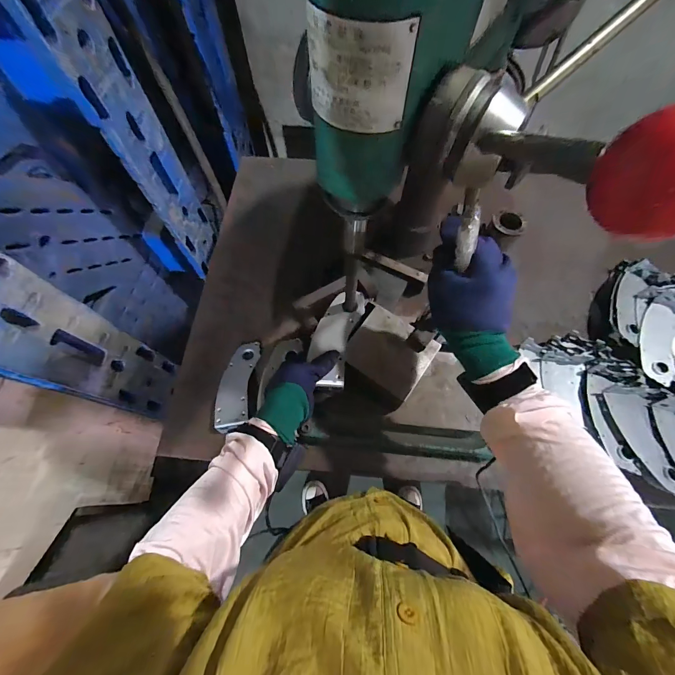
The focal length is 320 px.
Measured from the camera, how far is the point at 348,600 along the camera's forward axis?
0.22 metres

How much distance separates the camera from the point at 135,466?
108.2cm

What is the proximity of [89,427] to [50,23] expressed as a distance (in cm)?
81.3

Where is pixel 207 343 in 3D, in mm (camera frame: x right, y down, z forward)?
(-280, 13, 691)

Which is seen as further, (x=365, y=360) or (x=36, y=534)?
(x=36, y=534)

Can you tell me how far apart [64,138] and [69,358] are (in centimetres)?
41.9

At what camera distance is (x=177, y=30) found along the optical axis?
2.492ft

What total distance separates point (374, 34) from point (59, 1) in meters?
0.59

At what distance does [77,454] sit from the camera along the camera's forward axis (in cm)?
80.8

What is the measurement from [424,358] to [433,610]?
0.35 m

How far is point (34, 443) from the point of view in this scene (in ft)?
2.30

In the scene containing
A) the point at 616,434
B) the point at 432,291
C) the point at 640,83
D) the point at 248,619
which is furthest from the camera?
the point at 640,83

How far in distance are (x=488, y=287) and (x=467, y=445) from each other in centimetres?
32.8

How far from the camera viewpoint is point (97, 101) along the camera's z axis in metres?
0.54

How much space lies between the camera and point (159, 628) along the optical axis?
233 mm

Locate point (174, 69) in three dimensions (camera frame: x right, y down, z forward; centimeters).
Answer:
(-41.5, -68.3, 82.2)

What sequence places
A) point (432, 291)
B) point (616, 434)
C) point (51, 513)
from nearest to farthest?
point (432, 291)
point (616, 434)
point (51, 513)

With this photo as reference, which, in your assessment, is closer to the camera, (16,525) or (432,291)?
(432,291)

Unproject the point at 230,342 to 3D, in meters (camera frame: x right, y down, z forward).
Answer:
(-0.235, 0.011, 0.708)

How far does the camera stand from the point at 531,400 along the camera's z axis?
30.6 centimetres

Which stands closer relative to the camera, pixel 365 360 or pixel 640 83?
pixel 365 360

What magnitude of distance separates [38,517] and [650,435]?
49.06 inches

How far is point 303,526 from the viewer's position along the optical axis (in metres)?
0.42
